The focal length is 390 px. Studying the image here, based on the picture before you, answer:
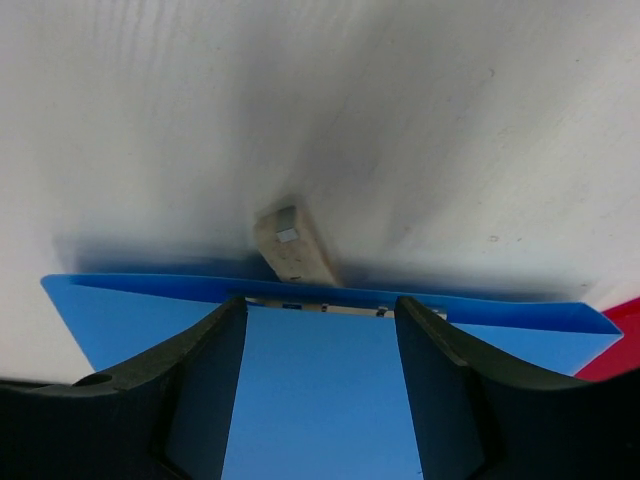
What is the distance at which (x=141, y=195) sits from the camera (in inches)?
5.61

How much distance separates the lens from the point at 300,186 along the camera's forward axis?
14.3 centimetres

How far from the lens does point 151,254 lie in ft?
0.535

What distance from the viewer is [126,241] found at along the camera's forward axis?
6.19 inches

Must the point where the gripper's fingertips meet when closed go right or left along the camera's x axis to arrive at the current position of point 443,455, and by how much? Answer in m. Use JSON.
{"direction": "right", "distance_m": 0.029}

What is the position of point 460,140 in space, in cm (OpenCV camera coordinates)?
(4.6, -3.5, 13.3)

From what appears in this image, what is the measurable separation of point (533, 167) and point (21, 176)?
0.181 metres

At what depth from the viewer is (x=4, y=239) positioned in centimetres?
15.4

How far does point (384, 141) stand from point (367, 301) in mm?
70

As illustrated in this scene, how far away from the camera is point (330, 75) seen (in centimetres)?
11.6

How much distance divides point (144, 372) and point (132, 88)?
8.4 centimetres

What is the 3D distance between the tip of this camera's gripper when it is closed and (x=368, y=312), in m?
0.025

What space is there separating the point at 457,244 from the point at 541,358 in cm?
7.1

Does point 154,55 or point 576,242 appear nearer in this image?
point 154,55

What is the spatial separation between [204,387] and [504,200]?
0.412ft

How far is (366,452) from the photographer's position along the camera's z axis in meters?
0.253

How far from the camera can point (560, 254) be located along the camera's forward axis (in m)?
0.176

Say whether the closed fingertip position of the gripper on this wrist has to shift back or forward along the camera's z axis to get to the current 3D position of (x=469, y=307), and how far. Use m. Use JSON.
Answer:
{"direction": "forward", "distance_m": 0.023}

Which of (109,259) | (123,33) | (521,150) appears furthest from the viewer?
(109,259)

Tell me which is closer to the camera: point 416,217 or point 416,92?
point 416,92

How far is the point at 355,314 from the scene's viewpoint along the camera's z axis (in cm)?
16.2

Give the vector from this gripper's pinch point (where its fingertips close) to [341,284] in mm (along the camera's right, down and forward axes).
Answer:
(10, -4, 30)

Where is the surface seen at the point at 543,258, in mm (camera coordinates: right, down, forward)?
(99, 7, 177)

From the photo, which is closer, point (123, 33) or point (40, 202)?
point (123, 33)

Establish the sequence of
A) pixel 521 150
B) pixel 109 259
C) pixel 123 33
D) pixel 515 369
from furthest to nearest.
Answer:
pixel 109 259 → pixel 521 150 → pixel 123 33 → pixel 515 369

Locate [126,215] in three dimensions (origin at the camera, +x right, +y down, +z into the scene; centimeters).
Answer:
(-7.5, -1.0, 14.8)

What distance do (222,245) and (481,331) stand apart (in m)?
0.117
